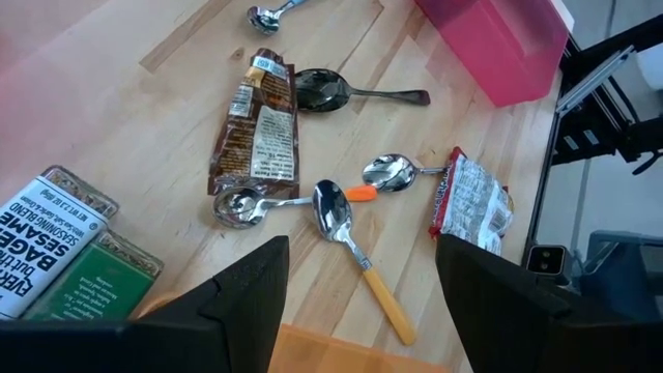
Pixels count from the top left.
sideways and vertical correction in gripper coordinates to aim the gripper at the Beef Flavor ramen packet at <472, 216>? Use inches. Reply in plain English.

To line the gripper up with the Beef Flavor ramen packet at <472, 216> in its own frame, it should move 5.8 in right and 4.1 in down.

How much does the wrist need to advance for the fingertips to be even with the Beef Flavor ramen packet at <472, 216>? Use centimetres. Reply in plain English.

The axial distance from the jaws to the Beef Flavor ramen packet at <472, 216> is 25.6 cm.

